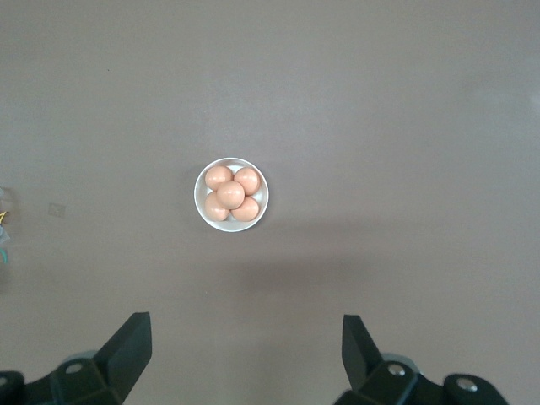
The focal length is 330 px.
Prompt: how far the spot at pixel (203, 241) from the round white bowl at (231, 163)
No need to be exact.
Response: 15 cm

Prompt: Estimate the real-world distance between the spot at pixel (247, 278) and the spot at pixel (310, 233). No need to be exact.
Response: 14 cm

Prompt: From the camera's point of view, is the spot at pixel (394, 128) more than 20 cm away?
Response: yes

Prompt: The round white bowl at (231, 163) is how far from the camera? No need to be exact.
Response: 54 cm

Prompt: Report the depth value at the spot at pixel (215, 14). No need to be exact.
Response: 53 cm

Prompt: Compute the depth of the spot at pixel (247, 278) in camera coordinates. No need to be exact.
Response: 59 cm

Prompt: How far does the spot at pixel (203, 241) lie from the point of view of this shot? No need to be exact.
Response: 58 cm

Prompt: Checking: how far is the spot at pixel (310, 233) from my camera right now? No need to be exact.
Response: 57 cm

